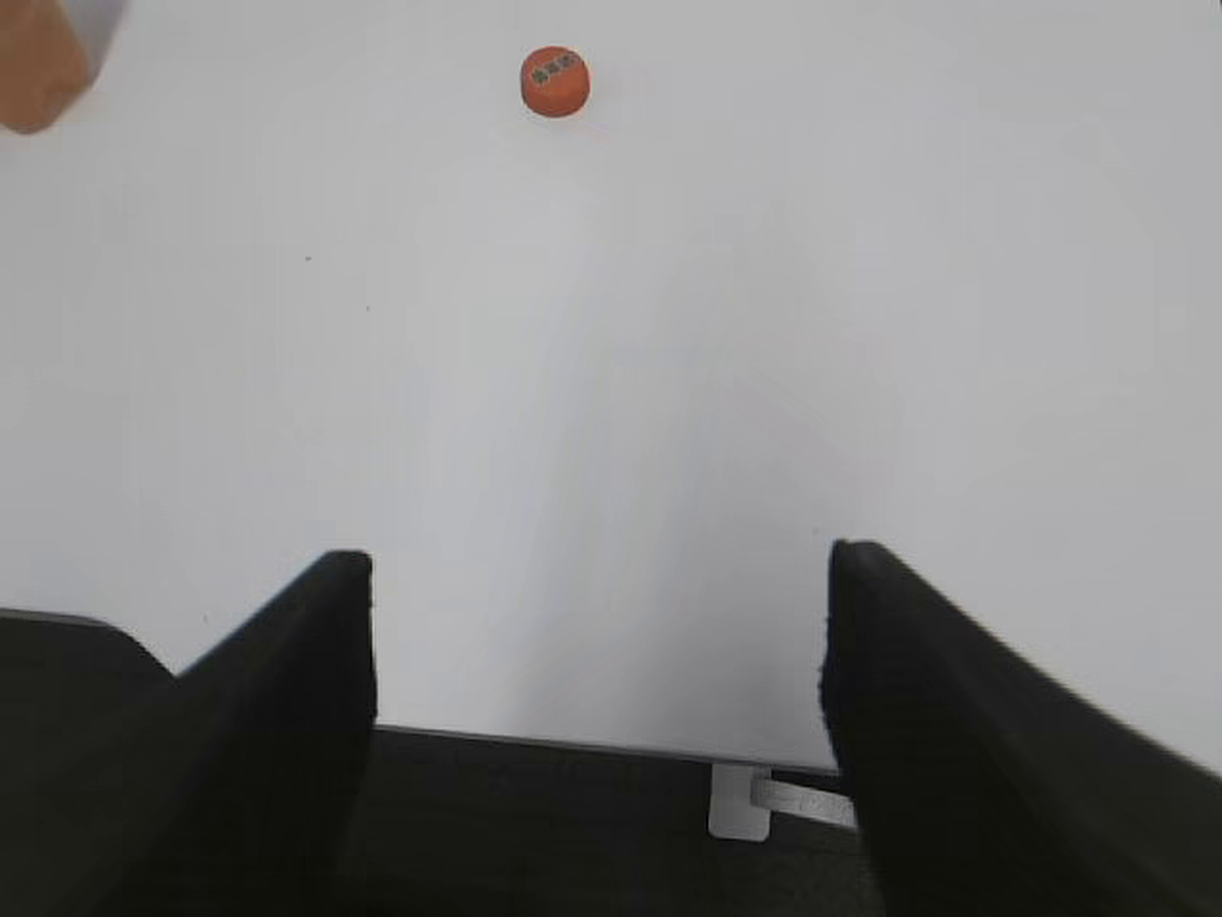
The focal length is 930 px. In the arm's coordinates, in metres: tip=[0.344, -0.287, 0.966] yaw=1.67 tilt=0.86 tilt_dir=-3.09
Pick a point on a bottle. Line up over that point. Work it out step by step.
Bottle: at (44, 62)
Where the gripper would land: (557, 769)
Gap right in the image ≈ -0.206 m
Gap up in the image ≈ 0.260 m
Image right, in the arm's axes = (cos(yaw), sin(yaw)) = (cos(1.67), sin(1.67)) = (-0.099, 0.995)
Image up, in the arm's axes = (-sin(yaw), cos(yaw)) = (-0.995, -0.099)
Move = gap right · image right + gap up · image up = -0.206 · (-0.099, 0.995) + 0.260 · (-0.995, -0.099) = (-0.238, -0.231) m
Goal = tip + move = (0.344, -0.287) + (-0.238, -0.231) = (0.106, -0.518) m
Length of the move = √((-0.238)² + (-0.231)²) = 0.332 m
Lined up before the move (within 0.02 m)? 0.332 ≥ 0.02, so no
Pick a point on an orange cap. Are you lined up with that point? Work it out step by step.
Orange cap: at (554, 71)
Where the gripper would land: (557, 769)
Gap right in the image ≈ -0.006 m
Gap up in the image ≈ 0.273 m
Image right, in the arm's axes = (cos(yaw), sin(yaw)) = (cos(1.67), sin(1.67)) = (-0.099, 0.995)
Image up, in the arm's axes = (-sin(yaw), cos(yaw)) = (-0.995, -0.099)
Move = gap right · image right + gap up · image up = -0.006 · (-0.099, 0.995) + 0.273 · (-0.995, -0.099) = (-0.271, -0.033) m
Goal = tip + move = (0.344, -0.287) + (-0.271, -0.033) = (0.073, -0.320) m
Length of the move = √((-0.271)² + (-0.033)²) = 0.273 m
Lined up (within 0.02 m)? 0.273 ≥ 0.02, so no
